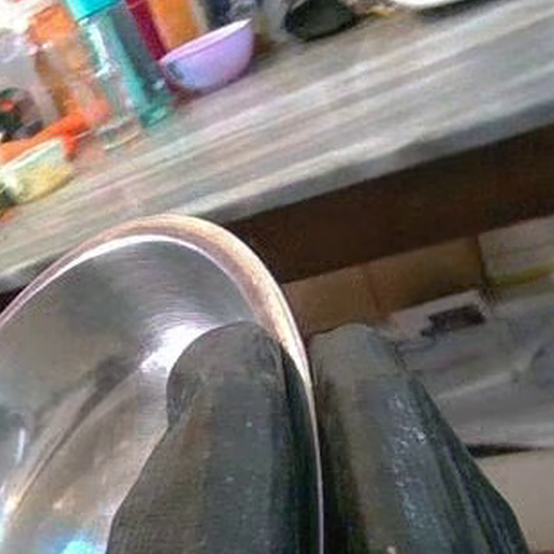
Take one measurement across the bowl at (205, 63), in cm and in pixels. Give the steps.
True size ≈ 12.0 cm
Edges: (172, 80), (252, 40)
Size in pixels = √((252 − 172)² + (80 − 40)²) = 89 px
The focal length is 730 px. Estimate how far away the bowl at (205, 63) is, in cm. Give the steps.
Distance from the camera = focal length × true size / size in pixels = 730 × 12.0 / 89 = 98.4 cm
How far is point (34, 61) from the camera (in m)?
1.135
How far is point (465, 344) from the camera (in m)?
1.017
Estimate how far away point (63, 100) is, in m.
1.153
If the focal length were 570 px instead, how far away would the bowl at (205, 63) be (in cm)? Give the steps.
Distance from the camera = focal length × true size / size in pixels = 570 × 12.0 / 89 = 76.9 cm
